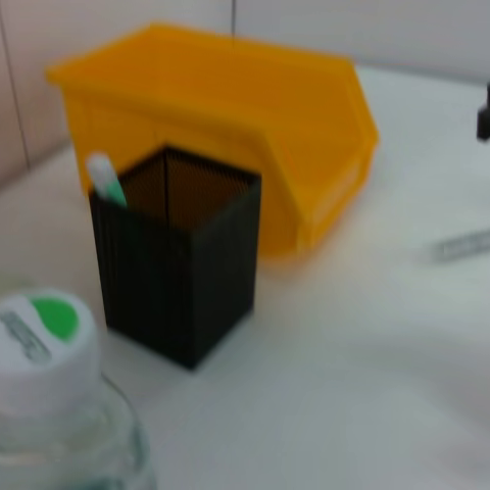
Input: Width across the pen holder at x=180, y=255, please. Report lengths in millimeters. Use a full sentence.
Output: In reality, the pen holder at x=180, y=255 is 97 mm wide.
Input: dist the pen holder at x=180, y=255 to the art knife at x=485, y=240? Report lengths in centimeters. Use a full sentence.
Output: The pen holder at x=180, y=255 and the art knife at x=485, y=240 sit about 26.6 cm from each other.
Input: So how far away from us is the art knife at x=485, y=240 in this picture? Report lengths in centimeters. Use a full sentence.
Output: From the lens, the art knife at x=485, y=240 is about 47.0 cm away.
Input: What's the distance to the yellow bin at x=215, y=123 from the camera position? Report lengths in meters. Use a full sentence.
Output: The depth of the yellow bin at x=215, y=123 is 0.399 m.
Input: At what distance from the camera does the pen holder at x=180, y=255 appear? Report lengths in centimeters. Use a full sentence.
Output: The estimated depth of the pen holder at x=180, y=255 from the camera is 32.4 cm.
